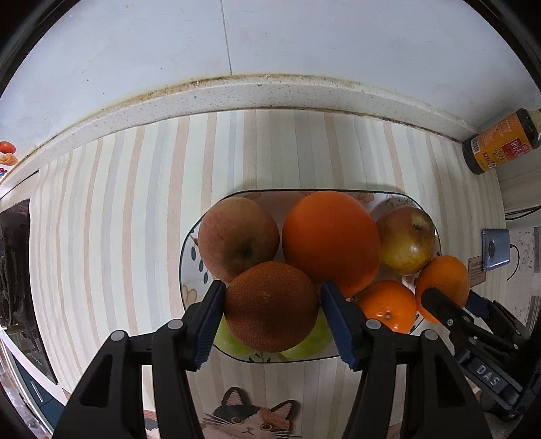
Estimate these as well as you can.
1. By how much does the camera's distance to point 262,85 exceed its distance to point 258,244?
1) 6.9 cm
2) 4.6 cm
2
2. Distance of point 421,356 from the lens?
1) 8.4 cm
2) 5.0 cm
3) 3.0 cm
2
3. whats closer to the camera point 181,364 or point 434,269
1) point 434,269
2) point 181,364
2
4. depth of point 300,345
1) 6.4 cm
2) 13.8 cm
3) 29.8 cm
2
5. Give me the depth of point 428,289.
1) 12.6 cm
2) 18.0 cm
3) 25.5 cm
1
